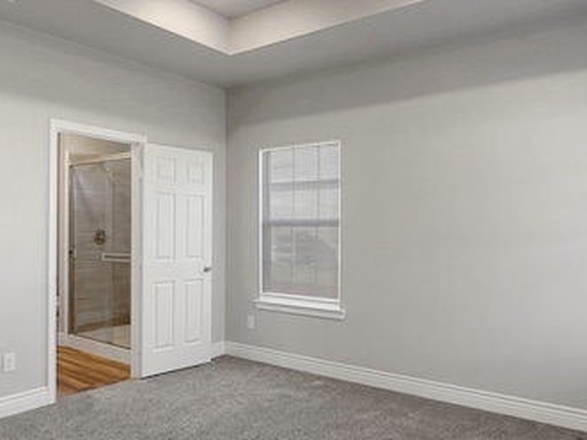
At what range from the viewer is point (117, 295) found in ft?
18.3

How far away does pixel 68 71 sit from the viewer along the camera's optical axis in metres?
3.94

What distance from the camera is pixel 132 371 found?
456cm

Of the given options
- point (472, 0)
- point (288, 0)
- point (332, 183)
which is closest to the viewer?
point (472, 0)

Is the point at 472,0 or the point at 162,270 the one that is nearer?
the point at 472,0

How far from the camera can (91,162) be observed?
5546mm

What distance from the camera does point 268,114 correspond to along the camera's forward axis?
506 cm

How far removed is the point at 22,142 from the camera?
365cm

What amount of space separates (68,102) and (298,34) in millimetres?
1772

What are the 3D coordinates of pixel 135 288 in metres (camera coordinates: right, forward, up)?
(-1.36, 4.56, -0.58)

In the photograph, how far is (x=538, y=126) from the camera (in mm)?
3700

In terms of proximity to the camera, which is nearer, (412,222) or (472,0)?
(472,0)

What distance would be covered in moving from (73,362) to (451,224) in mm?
3627

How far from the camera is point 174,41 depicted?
399 centimetres

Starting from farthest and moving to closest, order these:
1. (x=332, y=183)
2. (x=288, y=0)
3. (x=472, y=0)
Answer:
(x=332, y=183)
(x=288, y=0)
(x=472, y=0)

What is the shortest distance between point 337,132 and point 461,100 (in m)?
1.05

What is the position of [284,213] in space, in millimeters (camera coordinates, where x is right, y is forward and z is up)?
(-95, 5035, 57)

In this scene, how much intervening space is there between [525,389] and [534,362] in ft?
0.64

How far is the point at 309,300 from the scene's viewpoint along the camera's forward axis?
4857mm

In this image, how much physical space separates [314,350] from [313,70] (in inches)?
95.7

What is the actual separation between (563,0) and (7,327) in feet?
13.5

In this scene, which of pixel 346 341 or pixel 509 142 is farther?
pixel 346 341

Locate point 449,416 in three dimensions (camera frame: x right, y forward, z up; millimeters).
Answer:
(1041, 3719, -1322)
